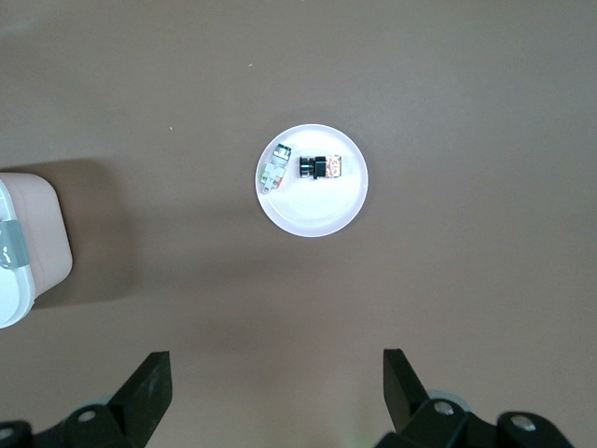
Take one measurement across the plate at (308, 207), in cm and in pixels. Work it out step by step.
True size: about 18.5 cm
Opposite edges: (311, 124), (311, 236)
Size in the image = 236 - 124 = 112 px
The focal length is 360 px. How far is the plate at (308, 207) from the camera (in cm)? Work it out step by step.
Distance = focal length * true size / size in the image = 360 * 18.5 / 112 = 59.5 cm
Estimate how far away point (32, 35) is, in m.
0.582
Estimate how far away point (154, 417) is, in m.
0.133
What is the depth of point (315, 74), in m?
0.580
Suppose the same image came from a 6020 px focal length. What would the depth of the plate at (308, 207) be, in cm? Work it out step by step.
Distance = focal length * true size / size in the image = 6020 * 18.5 / 112 = 994.4 cm
